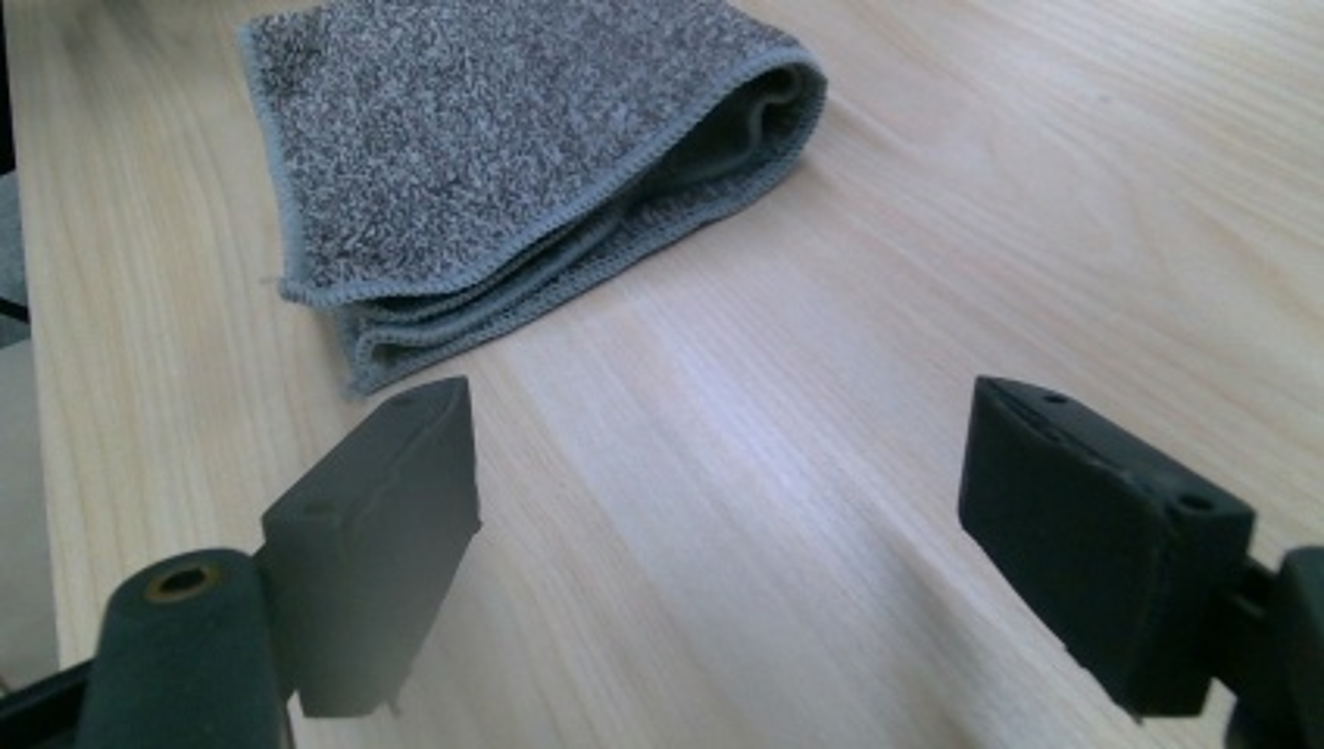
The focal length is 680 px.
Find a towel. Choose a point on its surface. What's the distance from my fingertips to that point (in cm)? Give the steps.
Where the fingertips would meet: pixel (714, 413), depth ≈ 11.2 cm
Towel: pixel (513, 138), depth ≈ 18.0 cm
Ahead = object depth − fingertip depth = 18.0 − 11.2 = 6.8 cm
Right of the fingertips ≈ -4.8 cm
Down from the fingertips ≈ -6.9 cm
Total distance = √(ahead² + right² + down²) = √(6.8² + (-4.8)² + (-6.9)²) = 10.8 cm
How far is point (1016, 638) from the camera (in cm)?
11.5
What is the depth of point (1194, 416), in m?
0.131
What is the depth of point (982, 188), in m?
0.171
